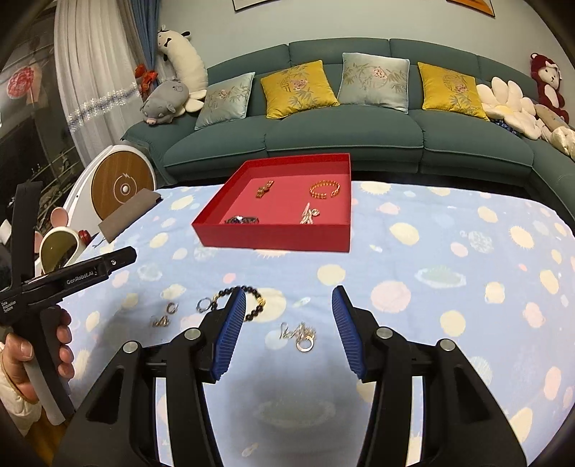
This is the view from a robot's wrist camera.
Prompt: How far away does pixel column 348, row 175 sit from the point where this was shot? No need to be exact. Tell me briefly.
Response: About 44 cm.

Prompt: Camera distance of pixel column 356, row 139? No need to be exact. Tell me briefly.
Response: 80 cm, roughly.

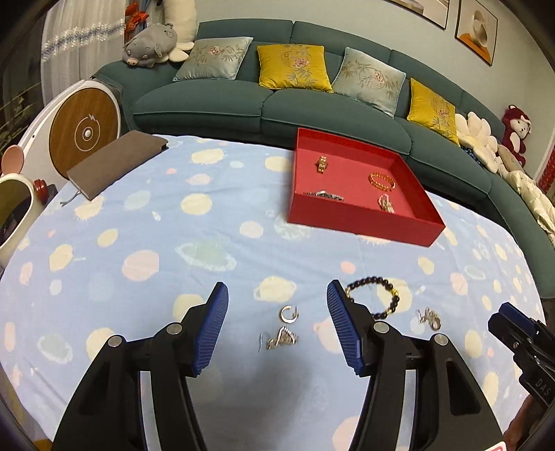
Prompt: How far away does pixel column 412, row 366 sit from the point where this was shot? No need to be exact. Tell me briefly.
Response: About 6 cm.

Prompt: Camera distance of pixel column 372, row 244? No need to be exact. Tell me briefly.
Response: 27 cm, roughly.

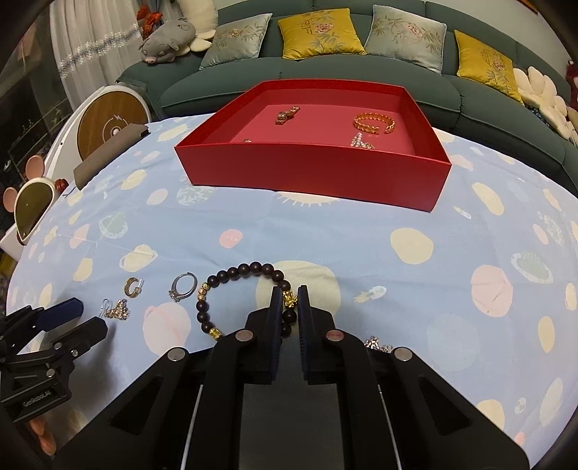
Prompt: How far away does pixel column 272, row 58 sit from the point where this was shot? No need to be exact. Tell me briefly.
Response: About 82 cm.

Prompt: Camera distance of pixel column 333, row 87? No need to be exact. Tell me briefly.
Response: 29 cm, roughly.

